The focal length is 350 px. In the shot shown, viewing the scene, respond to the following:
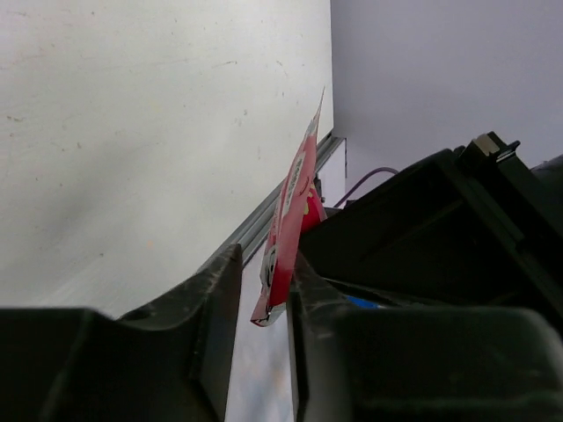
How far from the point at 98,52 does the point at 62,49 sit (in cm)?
2.2

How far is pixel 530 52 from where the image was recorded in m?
0.540

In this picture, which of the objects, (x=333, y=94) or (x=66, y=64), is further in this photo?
(x=333, y=94)

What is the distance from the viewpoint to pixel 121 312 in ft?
0.743

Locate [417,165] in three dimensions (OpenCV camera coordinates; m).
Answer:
(0.065, -0.022, 0.156)

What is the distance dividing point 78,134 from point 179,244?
11.7 centimetres

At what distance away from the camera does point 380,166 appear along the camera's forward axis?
0.738 meters

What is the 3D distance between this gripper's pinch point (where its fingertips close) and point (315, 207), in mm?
34

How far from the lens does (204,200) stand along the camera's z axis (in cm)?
30.0

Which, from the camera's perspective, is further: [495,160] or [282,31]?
[282,31]

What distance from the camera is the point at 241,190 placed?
1.173ft

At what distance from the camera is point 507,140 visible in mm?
616

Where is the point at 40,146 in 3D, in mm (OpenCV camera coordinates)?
(-115, -33, 167)

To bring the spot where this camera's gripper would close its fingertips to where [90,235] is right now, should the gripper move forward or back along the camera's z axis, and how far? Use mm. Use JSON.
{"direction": "forward", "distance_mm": 49}

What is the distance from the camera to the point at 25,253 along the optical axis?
0.166 m

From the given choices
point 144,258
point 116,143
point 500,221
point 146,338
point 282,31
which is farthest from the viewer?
point 282,31

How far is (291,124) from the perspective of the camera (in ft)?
1.532

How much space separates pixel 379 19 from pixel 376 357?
679 mm

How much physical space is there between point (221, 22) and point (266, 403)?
0.487 m

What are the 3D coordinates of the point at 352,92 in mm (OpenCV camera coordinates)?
(150, -236, 667)

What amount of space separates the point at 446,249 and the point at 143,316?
0.126 metres

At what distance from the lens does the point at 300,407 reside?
7.8 centimetres

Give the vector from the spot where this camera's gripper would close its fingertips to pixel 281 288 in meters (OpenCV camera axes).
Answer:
(0.008, 0.009, -0.028)

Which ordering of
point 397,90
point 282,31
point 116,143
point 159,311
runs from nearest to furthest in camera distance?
point 159,311 < point 116,143 < point 282,31 < point 397,90

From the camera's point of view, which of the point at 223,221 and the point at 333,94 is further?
the point at 333,94

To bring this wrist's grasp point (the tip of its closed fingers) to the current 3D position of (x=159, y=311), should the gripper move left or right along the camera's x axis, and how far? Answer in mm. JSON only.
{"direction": "left", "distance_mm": 20}

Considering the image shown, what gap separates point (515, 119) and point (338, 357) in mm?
711
